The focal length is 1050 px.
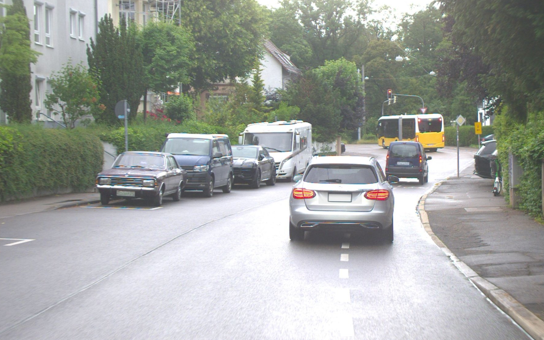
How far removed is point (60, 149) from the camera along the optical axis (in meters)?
29.2

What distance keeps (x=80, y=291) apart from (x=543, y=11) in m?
5.81

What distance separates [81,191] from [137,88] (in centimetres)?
900

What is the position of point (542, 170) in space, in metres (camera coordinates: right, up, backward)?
(5.79, -0.01, -22.46)

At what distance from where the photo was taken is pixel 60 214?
2396cm

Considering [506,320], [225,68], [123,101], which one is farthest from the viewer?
[225,68]

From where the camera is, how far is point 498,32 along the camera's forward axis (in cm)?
1150

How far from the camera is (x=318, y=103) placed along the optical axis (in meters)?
73.2

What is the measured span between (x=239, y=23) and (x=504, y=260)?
167 ft

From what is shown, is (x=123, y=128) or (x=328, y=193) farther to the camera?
(x=123, y=128)

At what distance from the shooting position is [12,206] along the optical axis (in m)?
25.7

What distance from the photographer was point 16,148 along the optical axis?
26.3m

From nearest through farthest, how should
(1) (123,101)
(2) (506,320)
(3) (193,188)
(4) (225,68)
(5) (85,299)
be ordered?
1. (2) (506,320)
2. (5) (85,299)
3. (3) (193,188)
4. (1) (123,101)
5. (4) (225,68)

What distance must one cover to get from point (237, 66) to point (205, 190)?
32870 millimetres

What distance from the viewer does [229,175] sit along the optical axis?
113 ft

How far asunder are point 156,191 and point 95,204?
1.61m

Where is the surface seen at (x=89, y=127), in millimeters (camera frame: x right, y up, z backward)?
(-6735, 1553, -38563)

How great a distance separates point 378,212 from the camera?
16556 mm

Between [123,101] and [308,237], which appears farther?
[123,101]

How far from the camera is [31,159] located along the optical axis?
89.0 ft

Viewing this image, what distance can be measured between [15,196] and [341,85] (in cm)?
5286

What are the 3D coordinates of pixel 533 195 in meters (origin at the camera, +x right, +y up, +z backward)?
(5.97, -0.58, -23.90)
